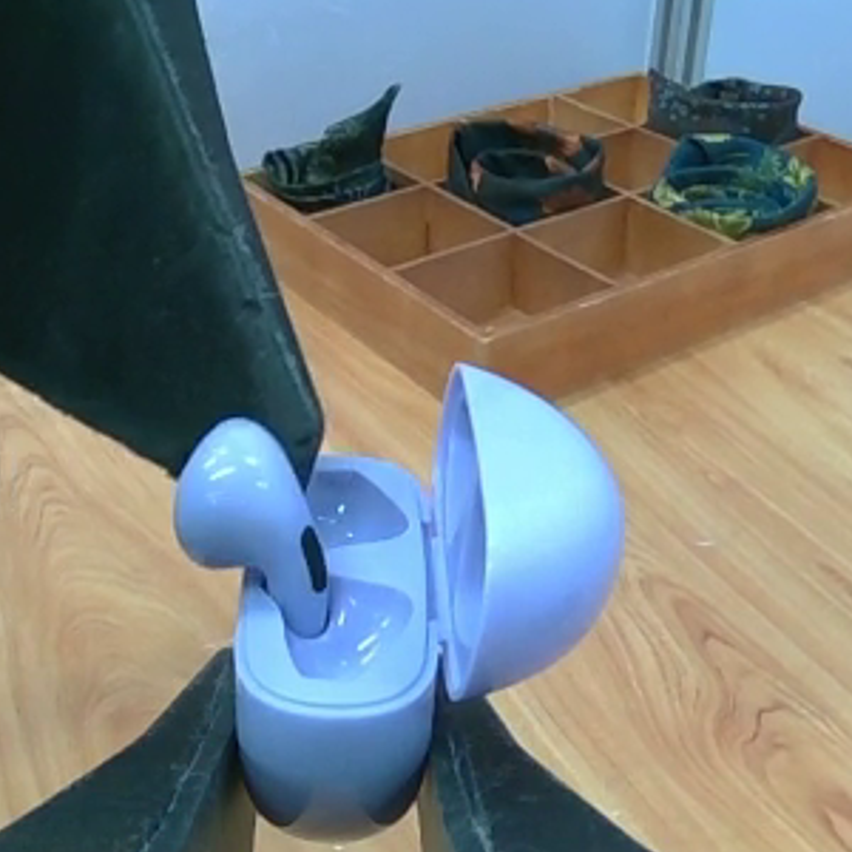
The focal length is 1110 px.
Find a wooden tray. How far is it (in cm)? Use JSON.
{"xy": [577, 330], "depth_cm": 53.8}
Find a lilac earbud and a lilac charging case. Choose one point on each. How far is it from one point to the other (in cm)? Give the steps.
Lilac earbud: pixel (242, 506), depth ≈ 11.0 cm
Lilac charging case: pixel (470, 583), depth ≈ 10.5 cm
Offset across the image ≈ 2.3 cm
Depth offset = 11.0 − 10.5 = 0.5 cm
Straight-line distance = √(offset across the image² + depth offset²) = √(2.3² + 0.5²) = 2.4 cm
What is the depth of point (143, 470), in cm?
51.7
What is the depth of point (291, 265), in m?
0.645
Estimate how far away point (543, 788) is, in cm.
9.9
